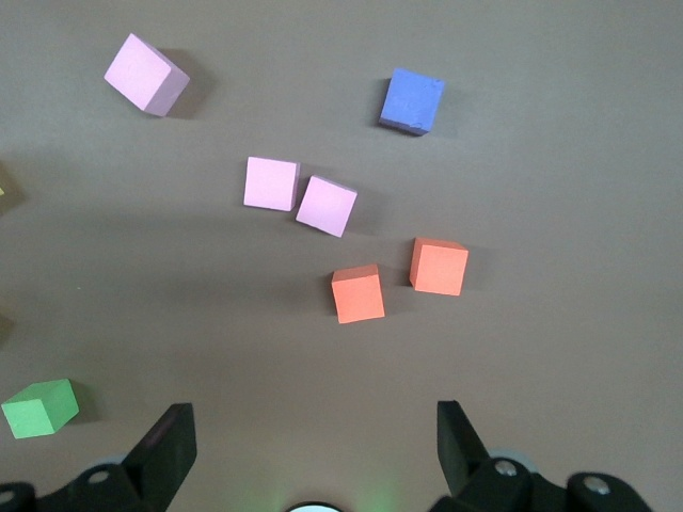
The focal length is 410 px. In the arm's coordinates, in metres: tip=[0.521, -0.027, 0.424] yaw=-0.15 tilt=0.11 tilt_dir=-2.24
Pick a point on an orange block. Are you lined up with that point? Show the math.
Orange block: at (356, 288)
Going straight down, the gripper lands at: (349, 235)
Offset right in the picture ≈ 0.011 m
Offset up in the picture ≈ -0.060 m
Picture right, in the arm's axes = (cos(yaw), sin(yaw)) = (cos(-0.15), sin(-0.15)) = (0.989, -0.149)
Picture up, in the arm's axes = (-sin(yaw), cos(yaw)) = (0.149, 0.989)
Move = offset right × picture right + offset up × picture up = 0.011 × (0.989, -0.149) + (-0.060) × (0.149, 0.989) = (0.002, -0.061) m
Target = tip + move = (0.521, -0.027) + (0.002, -0.061) = (0.523, -0.088) m
Distance to move = √(0.002² + (-0.061)²) = 0.061 m
Lined up (within 0.02 m)? 0.061 ≥ 0.02, so no
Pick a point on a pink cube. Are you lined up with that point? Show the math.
Pink cube: at (271, 178)
Going straight down, the gripper lands at: (349, 235)
Offset right in the picture ≈ -0.093 m
Offset up in the picture ≈ 0.082 m
Picture right, in the arm's axes = (cos(yaw), sin(yaw)) = (cos(-0.15), sin(-0.15)) = (0.989, -0.149)
Picture up, in the arm's axes = (-sin(yaw), cos(yaw)) = (0.149, 0.989)
Move = offset right × picture right + offset up × picture up = -0.093 × (0.989, -0.149) + 0.082 × (0.149, 0.989) = (-0.080, 0.095) m
Target = tip + move = (0.521, -0.027) + (-0.080, 0.095) = (0.441, 0.068) m
Distance to move = √((-0.080)² + 0.095²) = 0.124 m
Lined up (within 0.02 m)? 0.124 ≥ 0.02, so no
